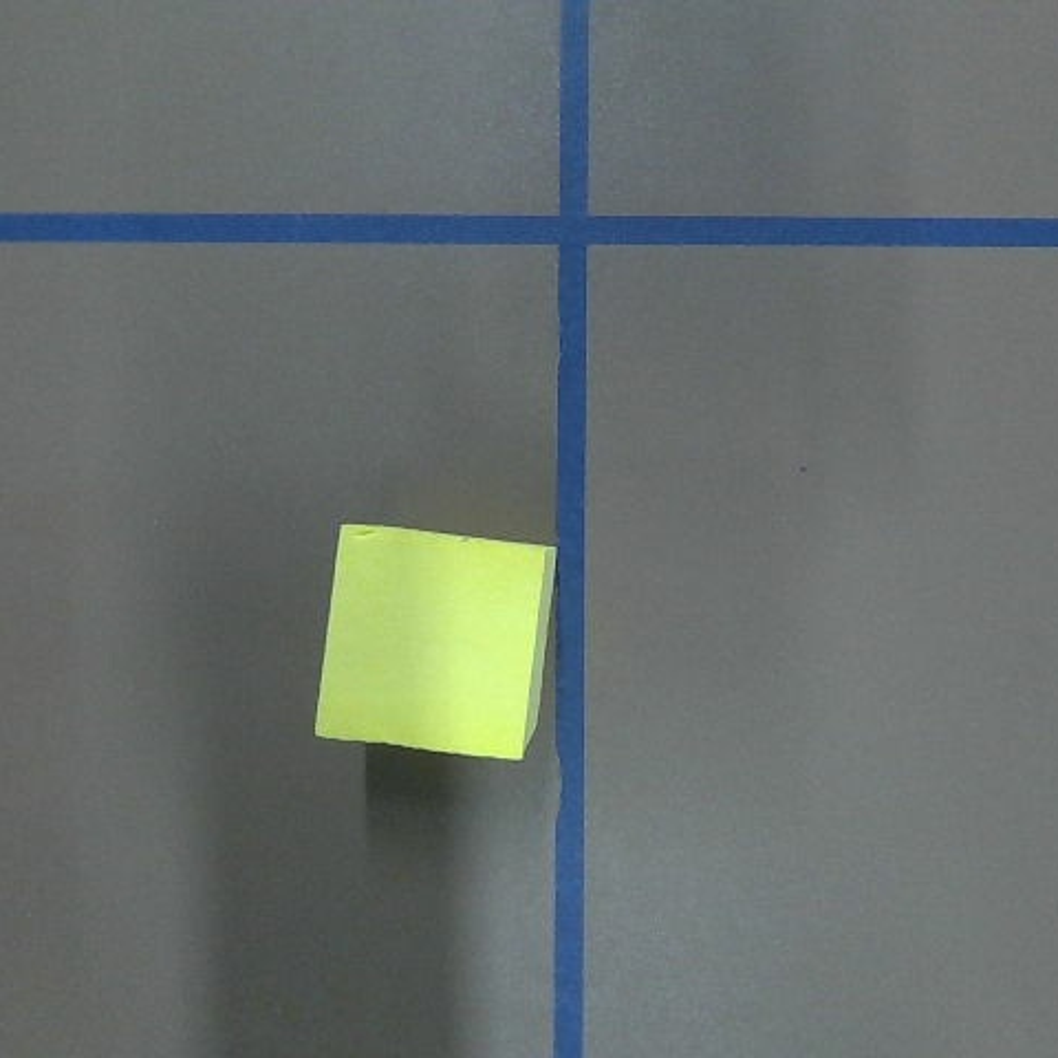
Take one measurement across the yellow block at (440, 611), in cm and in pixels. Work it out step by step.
Actual size ≈ 6.3 cm
Edge pixels: (423, 751), (450, 534)
Size in pixels = √((450 − 423)² + (751 − 534)²) = 219 px
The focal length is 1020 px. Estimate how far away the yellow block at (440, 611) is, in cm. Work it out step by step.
Distance from the camera = focal length × actual size ÷ size in pixels = 1020 × 6.3 ÷ 219 = 29.3 cm
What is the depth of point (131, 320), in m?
0.355
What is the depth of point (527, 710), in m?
0.300
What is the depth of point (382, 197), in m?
0.356
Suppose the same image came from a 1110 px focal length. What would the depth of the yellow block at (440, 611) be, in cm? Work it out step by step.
Distance from the camera = focal length × actual size ÷ size in pixels = 1110 × 6.3 ÷ 219 = 31.9 cm
